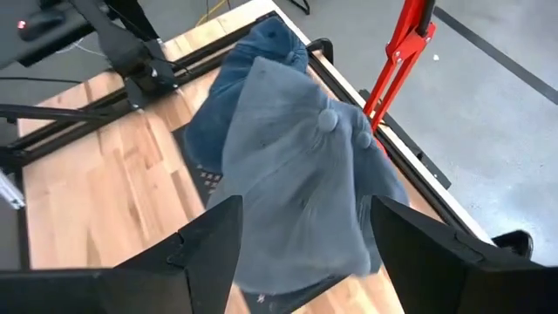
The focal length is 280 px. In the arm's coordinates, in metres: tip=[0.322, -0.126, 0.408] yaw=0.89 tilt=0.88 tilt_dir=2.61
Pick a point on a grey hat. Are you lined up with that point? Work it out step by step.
Grey hat: pixel (301, 183)
Where the gripper would land if it went straight down: (327, 259)
Offset right in the image: about -0.015 m
Offset up in the image: about 0.056 m
Image right, in the arm's axes = (cos(yaw), sin(yaw)) = (cos(0.89), sin(0.89)) = (0.629, 0.777)
Image up, in the arm's axes = (-sin(yaw), cos(yaw)) = (-0.777, 0.629)
Move = offset right * image right + offset up * image up = -0.015 * (0.629, 0.777) + 0.056 * (-0.777, 0.629) = (-0.053, 0.024) m
Goal = tip + move = (0.322, -0.126) + (-0.053, 0.024) = (0.269, -0.102) m
Distance to move = sqrt((-0.053)^2 + 0.024^2) = 0.058 m
Lined up (within 0.02 m)? 0.058 >= 0.02, so no
